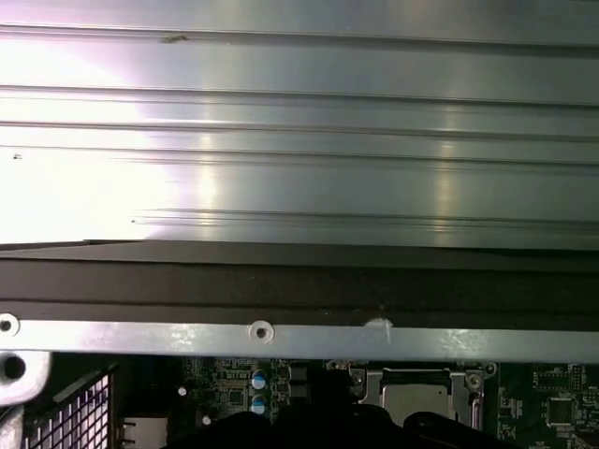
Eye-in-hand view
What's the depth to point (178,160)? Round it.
24 cm
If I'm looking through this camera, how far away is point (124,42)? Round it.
23 cm
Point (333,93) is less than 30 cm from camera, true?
yes
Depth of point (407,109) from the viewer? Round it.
23 cm
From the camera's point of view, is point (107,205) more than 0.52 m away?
no
